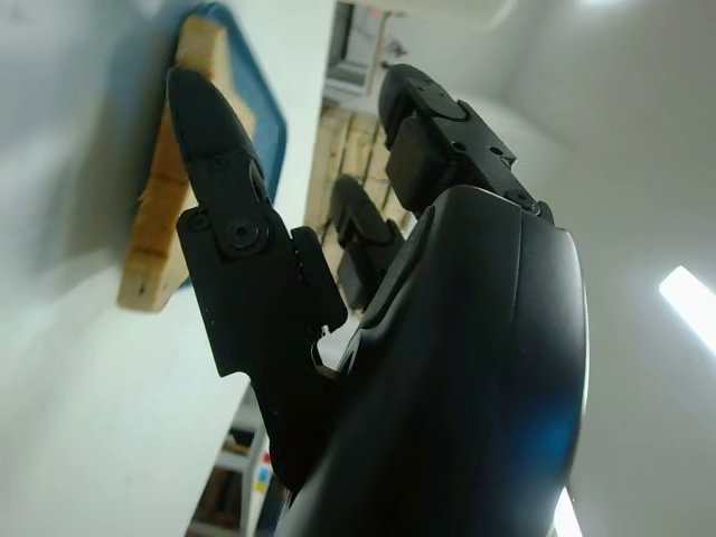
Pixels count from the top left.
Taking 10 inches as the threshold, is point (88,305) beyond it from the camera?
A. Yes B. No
B. No
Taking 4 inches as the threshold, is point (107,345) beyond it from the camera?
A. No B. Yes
B. Yes
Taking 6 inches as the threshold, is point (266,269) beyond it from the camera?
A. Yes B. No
B. No
